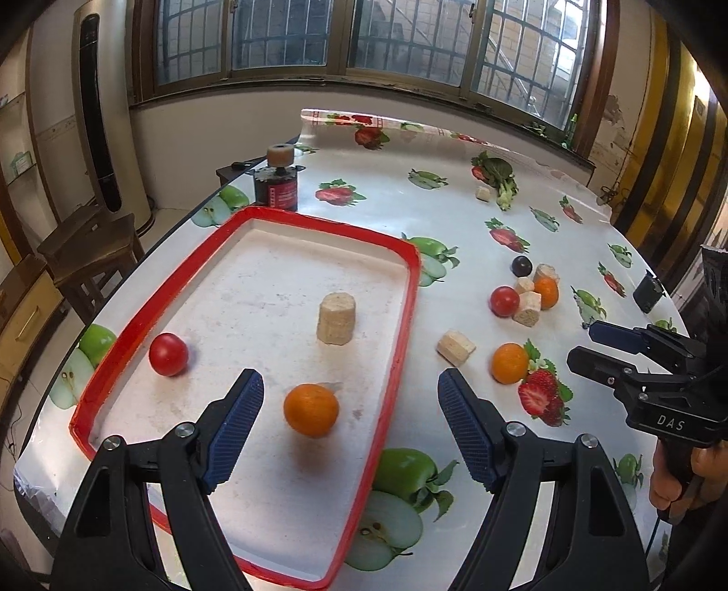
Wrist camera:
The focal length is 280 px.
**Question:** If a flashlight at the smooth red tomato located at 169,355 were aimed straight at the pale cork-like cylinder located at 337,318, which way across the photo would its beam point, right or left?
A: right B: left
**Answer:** A

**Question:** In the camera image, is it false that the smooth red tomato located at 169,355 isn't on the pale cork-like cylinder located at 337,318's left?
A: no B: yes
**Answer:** B

